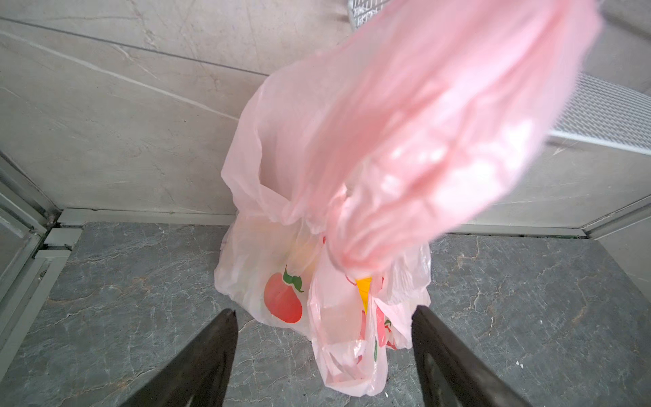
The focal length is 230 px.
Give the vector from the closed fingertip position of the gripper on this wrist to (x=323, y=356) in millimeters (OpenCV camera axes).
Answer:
(-1, 49, 55)

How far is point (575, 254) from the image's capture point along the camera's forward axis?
1.796 ft

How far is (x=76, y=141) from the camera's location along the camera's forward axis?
0.253 m

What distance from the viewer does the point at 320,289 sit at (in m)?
0.158

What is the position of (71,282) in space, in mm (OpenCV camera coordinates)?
(-301, 100, 269)

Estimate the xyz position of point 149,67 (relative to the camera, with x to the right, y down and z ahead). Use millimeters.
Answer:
(-160, -106, 206)

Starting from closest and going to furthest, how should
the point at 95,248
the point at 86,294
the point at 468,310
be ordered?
the point at 86,294, the point at 95,248, the point at 468,310

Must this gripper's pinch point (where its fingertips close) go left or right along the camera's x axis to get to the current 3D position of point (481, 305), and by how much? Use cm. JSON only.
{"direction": "right", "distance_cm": 27.6}

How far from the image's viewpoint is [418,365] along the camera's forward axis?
8.3 centimetres

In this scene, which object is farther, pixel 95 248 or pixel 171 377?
pixel 95 248

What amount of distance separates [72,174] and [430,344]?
41.5 centimetres

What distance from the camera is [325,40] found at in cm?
20.3

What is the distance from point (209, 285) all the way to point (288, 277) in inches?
5.77

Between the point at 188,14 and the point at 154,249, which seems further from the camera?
the point at 154,249

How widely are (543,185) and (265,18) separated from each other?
0.551m

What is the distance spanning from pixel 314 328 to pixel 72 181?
0.361 m

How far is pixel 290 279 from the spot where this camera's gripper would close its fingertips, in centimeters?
14.0

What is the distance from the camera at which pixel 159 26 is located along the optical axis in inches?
7.24

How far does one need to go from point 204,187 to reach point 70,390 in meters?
0.228

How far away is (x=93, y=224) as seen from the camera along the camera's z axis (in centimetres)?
30.9

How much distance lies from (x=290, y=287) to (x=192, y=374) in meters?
0.164

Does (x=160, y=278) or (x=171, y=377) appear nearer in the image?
(x=171, y=377)

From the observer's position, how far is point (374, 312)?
16.3cm

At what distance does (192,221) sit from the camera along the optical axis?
0.346 metres

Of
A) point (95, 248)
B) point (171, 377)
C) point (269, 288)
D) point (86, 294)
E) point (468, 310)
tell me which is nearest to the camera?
point (171, 377)

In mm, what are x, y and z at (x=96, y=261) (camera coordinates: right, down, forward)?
(-289, 81, 287)

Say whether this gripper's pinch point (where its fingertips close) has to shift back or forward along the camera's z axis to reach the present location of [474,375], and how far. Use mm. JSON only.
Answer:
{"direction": "back", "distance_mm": 41}
